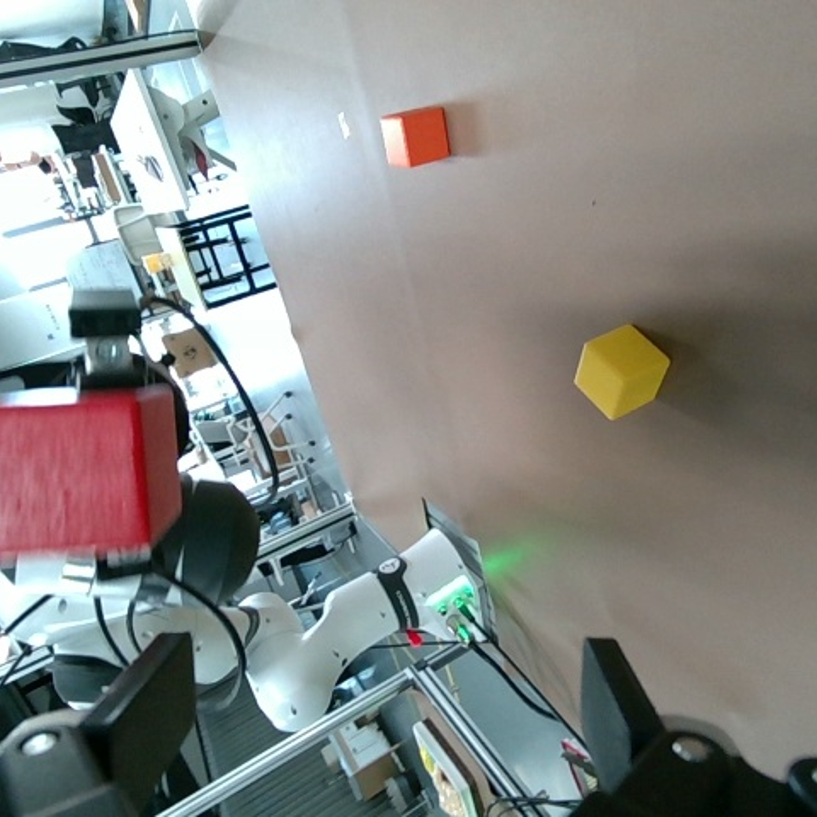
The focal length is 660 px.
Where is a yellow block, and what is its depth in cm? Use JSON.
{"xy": [622, 366], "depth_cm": 51.4}
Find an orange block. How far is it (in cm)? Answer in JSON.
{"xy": [417, 137], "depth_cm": 67.3}
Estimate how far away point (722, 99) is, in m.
0.40
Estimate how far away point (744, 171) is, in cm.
40.4
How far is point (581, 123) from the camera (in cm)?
51.0
